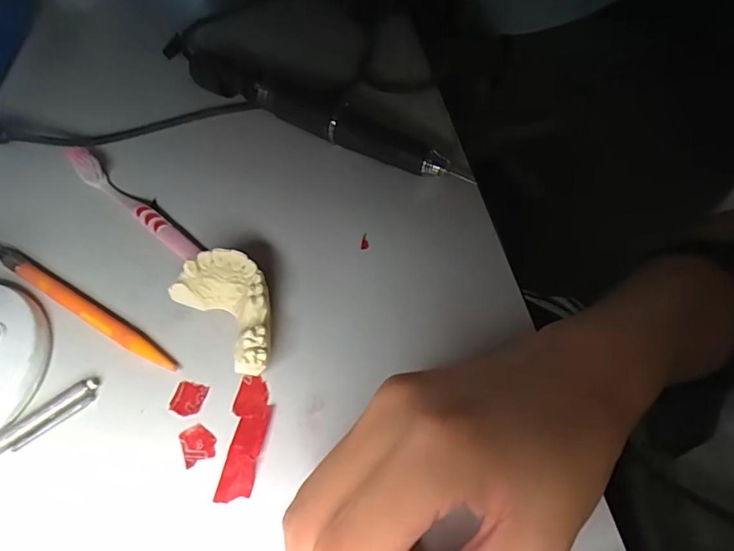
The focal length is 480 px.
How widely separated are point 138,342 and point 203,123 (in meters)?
0.162

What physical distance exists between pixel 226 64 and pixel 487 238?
0.212 meters

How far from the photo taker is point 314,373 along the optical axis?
238 millimetres

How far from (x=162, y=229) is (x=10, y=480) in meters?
0.139

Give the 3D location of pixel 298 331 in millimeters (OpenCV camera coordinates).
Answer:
(-36, 29, 251)

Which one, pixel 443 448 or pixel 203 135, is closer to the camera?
pixel 443 448

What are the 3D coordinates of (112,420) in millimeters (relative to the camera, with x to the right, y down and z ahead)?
(-121, 69, 230)

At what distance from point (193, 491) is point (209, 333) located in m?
0.075

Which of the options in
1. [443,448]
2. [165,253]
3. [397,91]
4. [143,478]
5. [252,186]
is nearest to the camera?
[443,448]

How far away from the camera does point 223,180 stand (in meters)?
0.304

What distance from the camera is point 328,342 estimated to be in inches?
9.74

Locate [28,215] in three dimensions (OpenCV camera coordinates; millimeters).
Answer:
(-204, -36, 291)

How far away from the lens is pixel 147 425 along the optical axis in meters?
0.227

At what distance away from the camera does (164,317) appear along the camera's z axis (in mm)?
257

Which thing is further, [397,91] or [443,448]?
[397,91]

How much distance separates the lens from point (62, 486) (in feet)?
0.707

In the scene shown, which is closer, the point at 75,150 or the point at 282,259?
the point at 282,259

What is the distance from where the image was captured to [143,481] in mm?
215

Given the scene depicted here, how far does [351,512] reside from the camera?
138mm

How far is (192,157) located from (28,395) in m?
0.166

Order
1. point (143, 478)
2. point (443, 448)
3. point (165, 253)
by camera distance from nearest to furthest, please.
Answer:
point (443, 448) → point (143, 478) → point (165, 253)

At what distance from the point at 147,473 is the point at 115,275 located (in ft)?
0.366

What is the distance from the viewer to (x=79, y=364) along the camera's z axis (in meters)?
0.243
